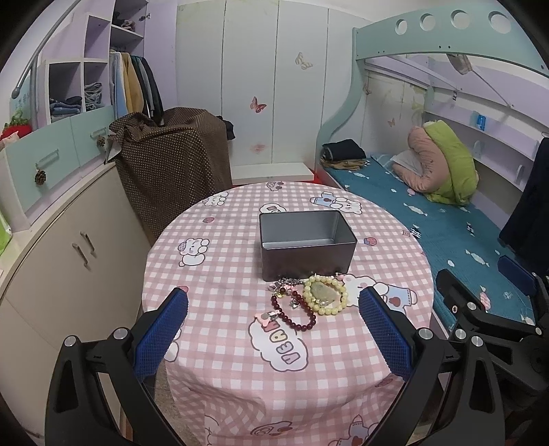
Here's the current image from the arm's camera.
Q1. does the spot at (240, 235) exceed 30 centimetres in distance from the camera
Write 1 for yes and 0 for no.
A1. 1

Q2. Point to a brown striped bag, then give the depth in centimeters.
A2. Not in frame.

Q3. Where in the image can you see the round table?
A3. (219, 260)

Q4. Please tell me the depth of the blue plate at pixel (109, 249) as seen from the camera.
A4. Not visible.

